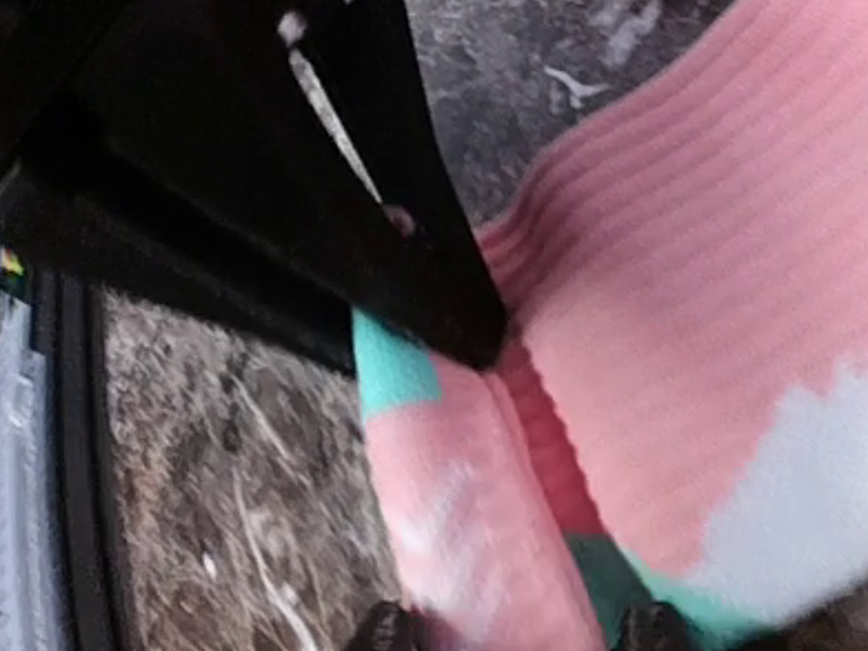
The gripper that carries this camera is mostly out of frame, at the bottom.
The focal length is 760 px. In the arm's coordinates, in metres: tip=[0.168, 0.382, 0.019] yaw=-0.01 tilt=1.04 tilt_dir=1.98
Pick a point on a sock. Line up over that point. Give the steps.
Sock: pixel (833, 283)
Where the gripper would land: (525, 636)
Error right in the image ≈ 0.045 m
Error up in the image ≈ 0.042 m
Image right, in the arm's axes = (cos(yaw), sin(yaw)) = (cos(-0.01), sin(-0.01)) = (1.000, -0.010)
Image up, in the arm's axes = (-sin(yaw), cos(yaw)) = (0.010, 1.000)
Move = error right × image right + error up × image up = 0.045 × (1.000, -0.010) + 0.042 × (0.010, 1.000) = (0.045, 0.042) m
New position = tip + move = (0.168, 0.382) + (0.045, 0.042) = (0.213, 0.424) m
Distance to move = √(0.045² + 0.042²) = 0.062 m
Lined up before the move (within 0.02 m)? 0.062 ≥ 0.02, so no
